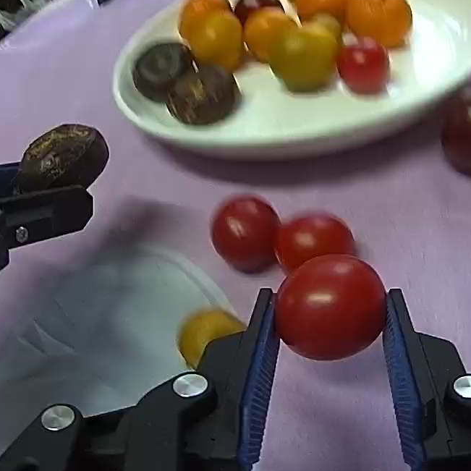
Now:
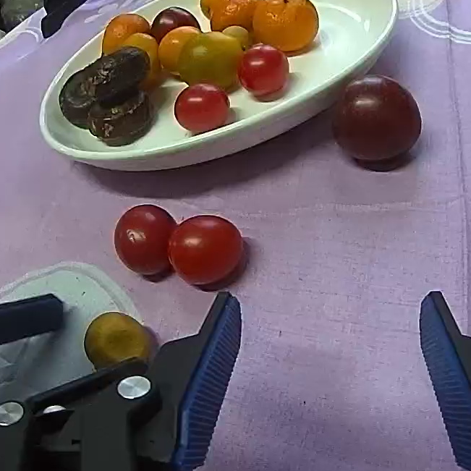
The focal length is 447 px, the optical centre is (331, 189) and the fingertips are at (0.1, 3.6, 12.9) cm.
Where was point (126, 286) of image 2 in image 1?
[217, 278]
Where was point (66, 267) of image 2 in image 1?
[145, 252]
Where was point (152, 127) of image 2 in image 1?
[238, 111]
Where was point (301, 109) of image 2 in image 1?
[409, 111]
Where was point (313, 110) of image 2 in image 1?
[421, 113]
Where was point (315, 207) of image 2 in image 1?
[422, 212]
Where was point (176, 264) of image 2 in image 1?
[283, 261]
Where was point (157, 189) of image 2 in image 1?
[247, 177]
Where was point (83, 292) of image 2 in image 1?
[166, 281]
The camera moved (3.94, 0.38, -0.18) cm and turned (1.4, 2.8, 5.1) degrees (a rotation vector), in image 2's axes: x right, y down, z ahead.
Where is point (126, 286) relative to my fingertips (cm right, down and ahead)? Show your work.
Same point in image 1: (217, 278)
Lens distortion: too large to triangulate
Depth by eye ≈ 18.9 cm
Right of the camera ≈ -9.6 cm
Down from the camera ≈ 4.5 cm
Offset = (right, down, depth) - fingertips = (-9.6, 4.5, 18.9) - (0.1, 3.6, 12.9) = (-9.7, 0.9, 6.0) cm
If I closed now, would that point be between the fingertips? no
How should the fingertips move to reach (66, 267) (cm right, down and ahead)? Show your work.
Same point in image 1: (145, 252)
Lens distortion: too large to triangulate
Depth by eye ≈ 20.3 cm
Right of the camera ≈ -13.9 cm
Down from the camera ≈ 4.1 cm
Offset = (right, down, depth) - fingertips = (-13.9, 4.1, 20.3) - (0.1, 3.6, 12.9) = (-14.0, 0.5, 7.4) cm
If I closed now, would that point be between the fingertips? no
